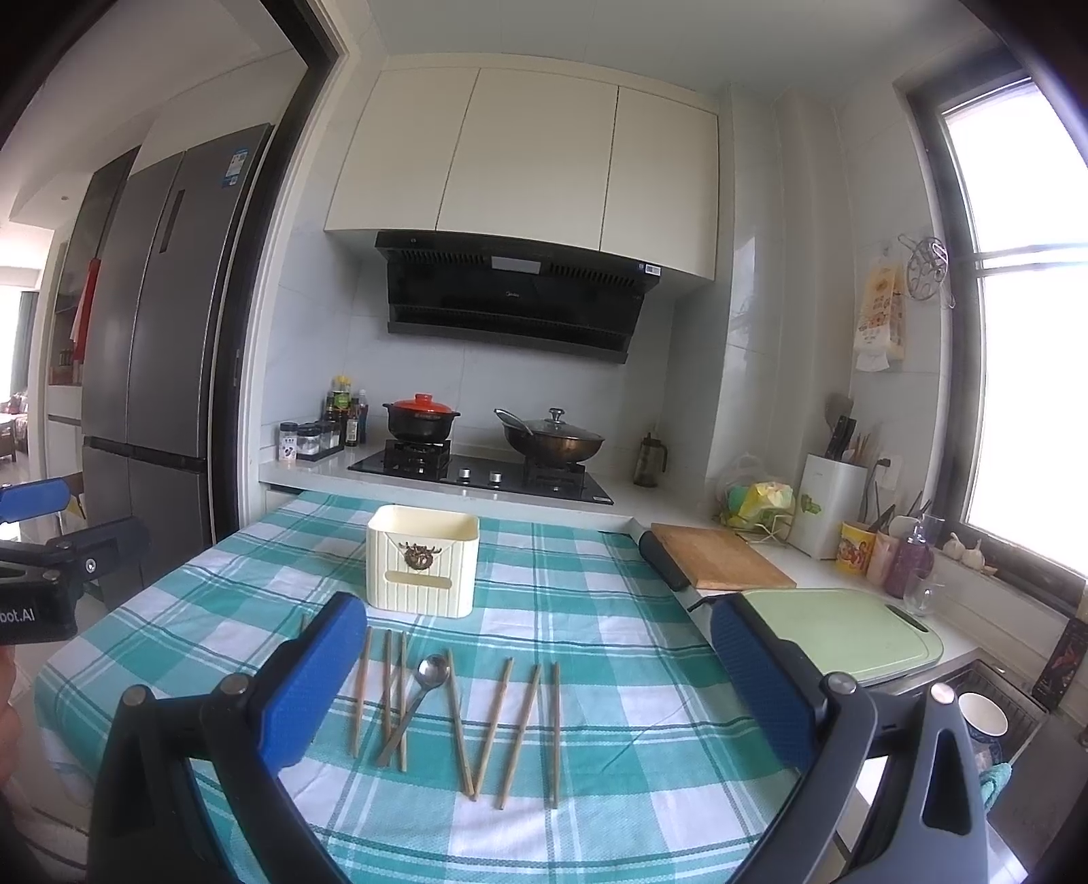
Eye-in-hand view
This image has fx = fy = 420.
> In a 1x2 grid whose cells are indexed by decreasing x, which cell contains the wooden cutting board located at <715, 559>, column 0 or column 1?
Column 0.
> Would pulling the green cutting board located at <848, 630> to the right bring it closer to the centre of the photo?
No.
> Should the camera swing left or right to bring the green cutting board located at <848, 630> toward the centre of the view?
Right.
